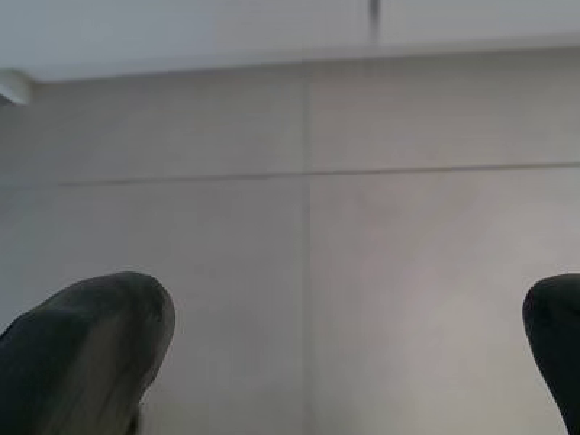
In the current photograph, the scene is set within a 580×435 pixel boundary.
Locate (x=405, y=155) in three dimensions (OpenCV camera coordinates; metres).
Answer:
(0.129, -0.069, 0.656)

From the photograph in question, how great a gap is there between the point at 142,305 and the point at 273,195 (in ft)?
1.90

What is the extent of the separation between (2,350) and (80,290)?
17mm

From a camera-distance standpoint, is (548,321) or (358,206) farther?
(358,206)

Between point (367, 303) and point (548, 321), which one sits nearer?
point (548, 321)

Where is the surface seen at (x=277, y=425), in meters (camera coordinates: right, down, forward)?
(-0.013, 0.219, 0.614)

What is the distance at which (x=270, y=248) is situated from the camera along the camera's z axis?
0.66m

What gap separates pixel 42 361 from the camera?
0.216ft

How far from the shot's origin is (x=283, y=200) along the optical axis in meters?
0.67

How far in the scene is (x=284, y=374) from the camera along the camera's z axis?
62.4cm

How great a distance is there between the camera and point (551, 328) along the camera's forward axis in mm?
91

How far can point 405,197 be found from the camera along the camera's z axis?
0.65 meters

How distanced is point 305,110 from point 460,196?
0.659 feet

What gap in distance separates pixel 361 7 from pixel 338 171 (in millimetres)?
194

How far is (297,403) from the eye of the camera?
2.021ft

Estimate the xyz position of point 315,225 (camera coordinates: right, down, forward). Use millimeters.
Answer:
(29, 9, 655)

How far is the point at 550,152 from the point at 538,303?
0.60 m

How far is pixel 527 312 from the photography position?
104 mm

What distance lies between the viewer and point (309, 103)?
685 millimetres

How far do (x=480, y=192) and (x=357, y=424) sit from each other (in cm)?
28.1
